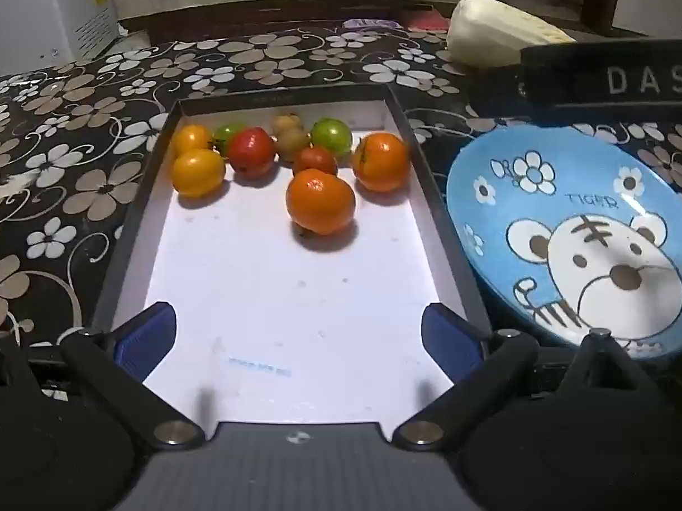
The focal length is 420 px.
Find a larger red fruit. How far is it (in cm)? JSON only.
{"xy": [252, 148], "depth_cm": 28.7}
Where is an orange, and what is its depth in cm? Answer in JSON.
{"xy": [320, 201], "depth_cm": 23.5}
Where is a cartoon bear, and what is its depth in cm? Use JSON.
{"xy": [612, 275], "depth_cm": 21.4}
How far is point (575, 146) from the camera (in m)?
0.28
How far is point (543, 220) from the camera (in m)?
0.25
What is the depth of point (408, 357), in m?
0.20
